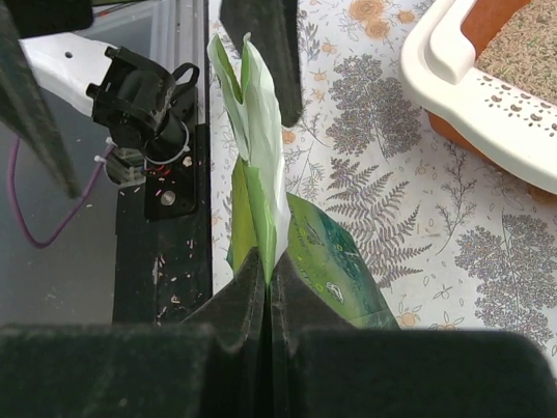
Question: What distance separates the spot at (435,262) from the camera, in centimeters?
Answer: Relative to the camera, the spot at (435,262) sits at a depth of 40 centimeters.

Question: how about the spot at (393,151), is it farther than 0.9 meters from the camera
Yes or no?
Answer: no

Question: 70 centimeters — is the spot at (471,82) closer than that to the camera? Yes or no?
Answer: yes

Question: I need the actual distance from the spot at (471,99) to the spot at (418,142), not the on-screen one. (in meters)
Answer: The actual distance between the spot at (471,99) and the spot at (418,142) is close to 0.13 meters.

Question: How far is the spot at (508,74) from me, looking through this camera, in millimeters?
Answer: The distance from the camera to the spot at (508,74) is 429 millimeters.

